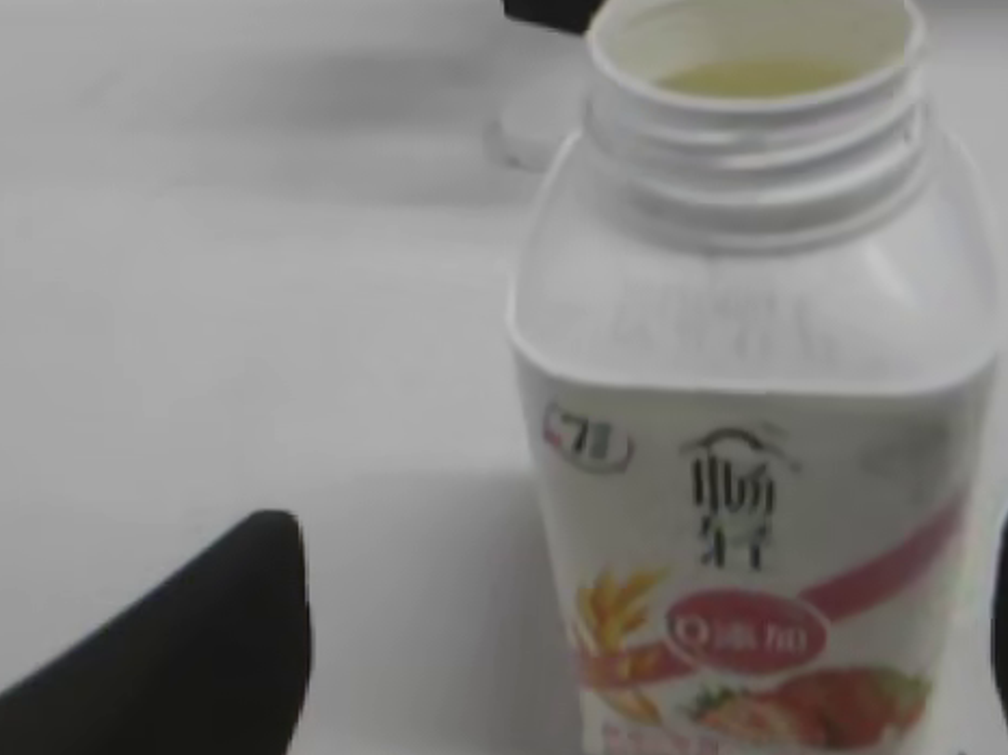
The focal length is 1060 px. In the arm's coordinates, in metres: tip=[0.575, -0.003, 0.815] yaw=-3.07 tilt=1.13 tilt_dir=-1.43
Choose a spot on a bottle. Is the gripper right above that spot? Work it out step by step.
Bottle: at (753, 312)
Going straight down, the gripper lands at: (684, 705)
Gap right in the picture ≈ 0.014 m
Gap up in the picture ≈ 0.014 m
Picture right, in the arm's axes = (cos(yaw), sin(yaw)) = (cos(-3.07), sin(-3.07)) = (-0.997, -0.072)
Picture up, in the arm's axes = (-sin(yaw), cos(yaw)) = (0.072, -0.997)
Move = gap right * picture right + gap up * picture up = 0.014 * (-0.997, -0.072) + 0.014 * (0.072, -0.997) = (-0.013, -0.015) m
Target = tip + move = (0.575, -0.003) + (-0.013, -0.015) = (0.562, -0.018) m
Distance to move = sqrt((-0.013)^2 + (-0.015)^2) = 0.01985 m
Lined up (within 0.02 m)? 0.01985 < 0.02, so yes
